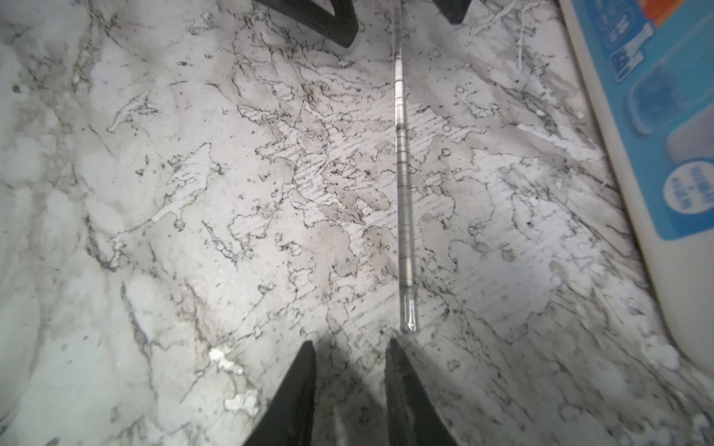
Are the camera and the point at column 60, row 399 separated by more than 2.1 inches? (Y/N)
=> Y.
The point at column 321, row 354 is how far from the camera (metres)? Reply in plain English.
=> The distance between the lens and the point at column 321, row 354 is 0.099 metres.
